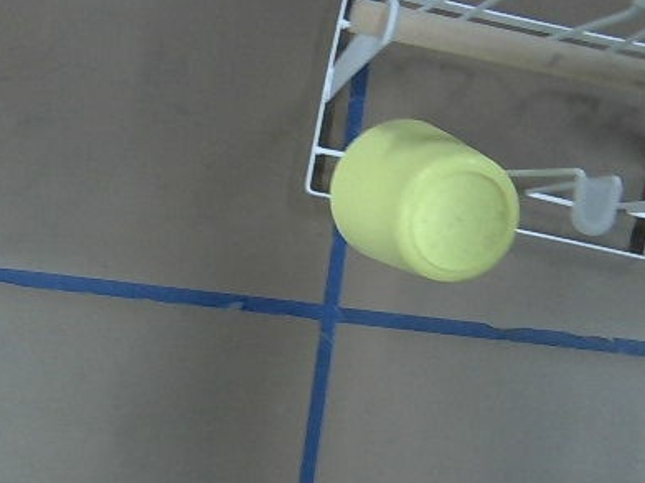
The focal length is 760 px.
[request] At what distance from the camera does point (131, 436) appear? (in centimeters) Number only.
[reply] 47.2
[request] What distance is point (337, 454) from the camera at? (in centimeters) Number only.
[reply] 48.8
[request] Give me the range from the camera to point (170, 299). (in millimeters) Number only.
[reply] 472
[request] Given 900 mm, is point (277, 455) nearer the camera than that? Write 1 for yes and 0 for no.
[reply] 1
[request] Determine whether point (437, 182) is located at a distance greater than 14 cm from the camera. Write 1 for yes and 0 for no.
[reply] 1
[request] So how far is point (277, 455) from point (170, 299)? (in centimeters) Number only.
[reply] 12.2
